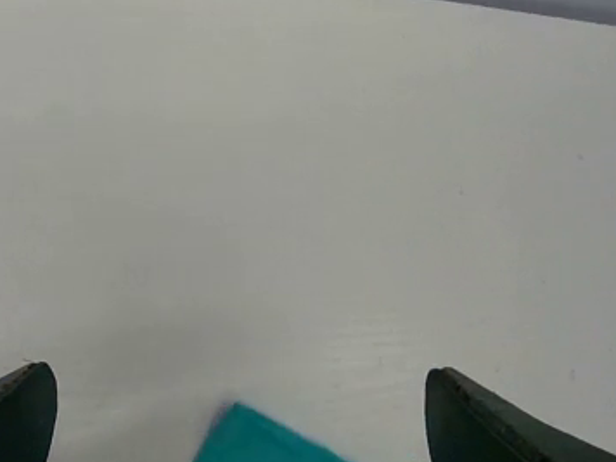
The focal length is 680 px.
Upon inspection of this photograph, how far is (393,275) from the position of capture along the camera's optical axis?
1.119 ft

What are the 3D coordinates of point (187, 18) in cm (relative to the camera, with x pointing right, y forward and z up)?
(-5.7, 32.8, 9.9)

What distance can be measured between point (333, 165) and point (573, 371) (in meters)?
0.178

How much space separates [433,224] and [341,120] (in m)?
0.072

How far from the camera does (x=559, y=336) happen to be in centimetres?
38.2

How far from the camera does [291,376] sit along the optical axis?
30.0 cm

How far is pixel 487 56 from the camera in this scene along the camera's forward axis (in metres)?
0.416

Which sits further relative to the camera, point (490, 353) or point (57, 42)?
point (490, 353)

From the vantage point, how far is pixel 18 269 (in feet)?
0.852

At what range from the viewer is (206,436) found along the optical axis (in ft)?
0.900

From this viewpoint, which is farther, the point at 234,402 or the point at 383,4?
the point at 383,4

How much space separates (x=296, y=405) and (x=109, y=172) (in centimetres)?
13.0

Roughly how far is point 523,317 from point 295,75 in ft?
0.579

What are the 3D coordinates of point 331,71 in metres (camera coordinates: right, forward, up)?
(0.011, 0.359, 0.080)

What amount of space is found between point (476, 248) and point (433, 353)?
0.219ft

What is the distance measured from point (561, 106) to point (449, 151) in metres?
0.100

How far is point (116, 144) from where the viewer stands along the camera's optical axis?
294 millimetres

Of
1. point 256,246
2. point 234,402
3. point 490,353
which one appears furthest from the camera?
point 490,353

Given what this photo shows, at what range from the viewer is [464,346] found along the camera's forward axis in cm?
34.9

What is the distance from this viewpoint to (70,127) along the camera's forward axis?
28.6 centimetres

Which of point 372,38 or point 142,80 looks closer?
point 142,80

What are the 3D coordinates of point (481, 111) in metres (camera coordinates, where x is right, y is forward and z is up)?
(0.098, 0.402, 0.067)

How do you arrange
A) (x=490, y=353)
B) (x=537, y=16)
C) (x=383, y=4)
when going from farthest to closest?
1. (x=537, y=16)
2. (x=383, y=4)
3. (x=490, y=353)
